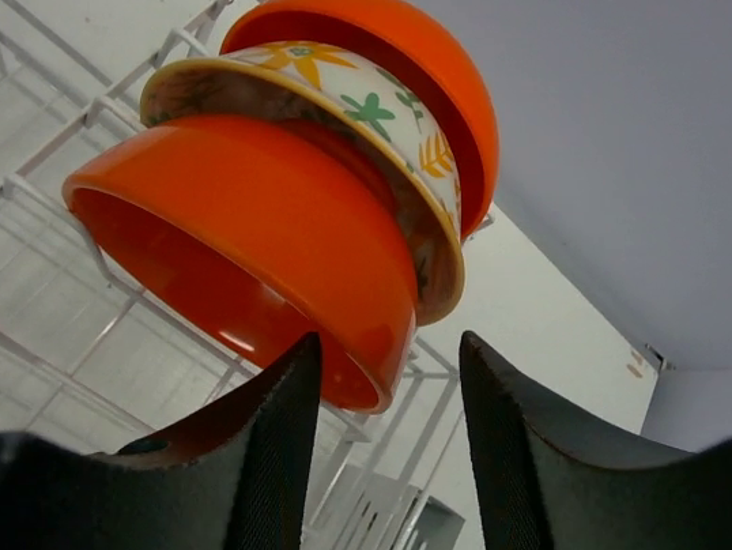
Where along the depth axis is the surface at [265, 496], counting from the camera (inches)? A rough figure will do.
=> approx. 3 inches
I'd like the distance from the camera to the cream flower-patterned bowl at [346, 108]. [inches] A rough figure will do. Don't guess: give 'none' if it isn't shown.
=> approx. 5 inches
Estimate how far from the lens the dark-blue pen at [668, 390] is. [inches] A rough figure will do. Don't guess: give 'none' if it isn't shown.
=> none
